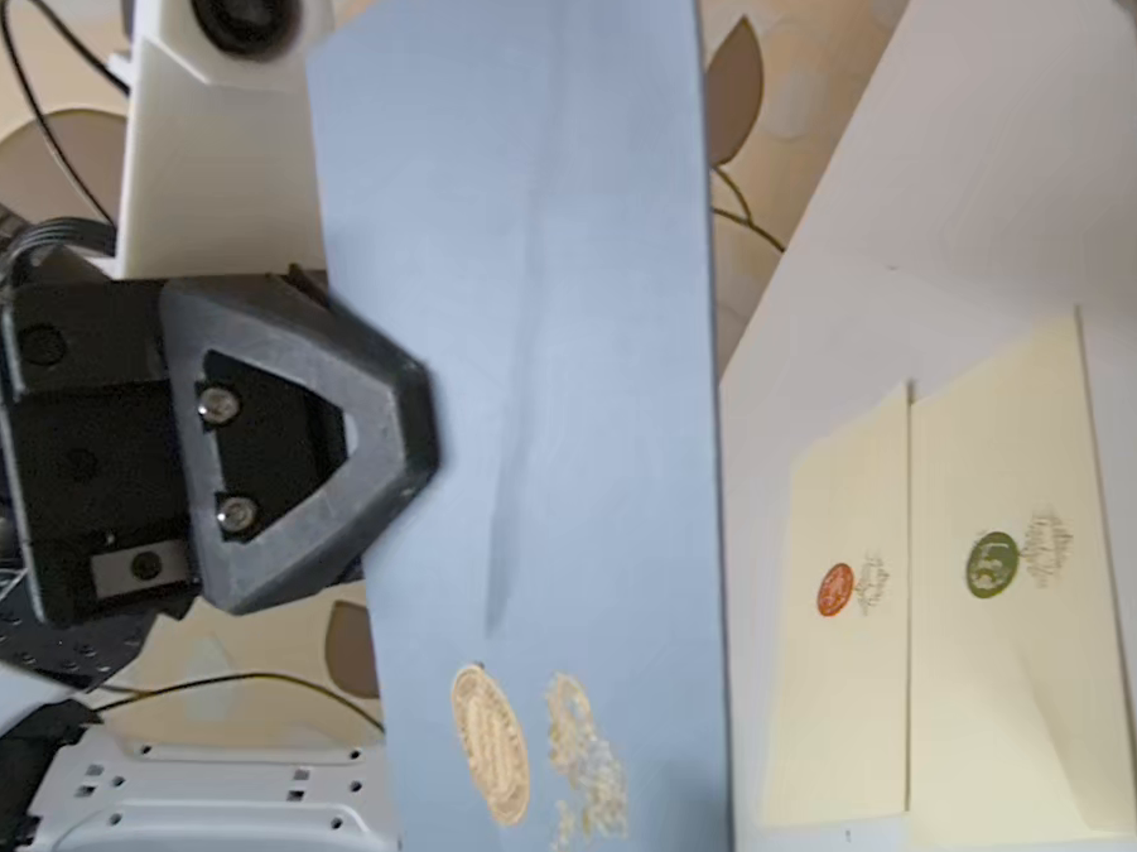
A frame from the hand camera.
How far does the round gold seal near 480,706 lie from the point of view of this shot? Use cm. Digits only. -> 15.7
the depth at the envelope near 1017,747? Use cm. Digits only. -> 33.5
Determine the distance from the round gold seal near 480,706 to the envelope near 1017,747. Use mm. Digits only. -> 254
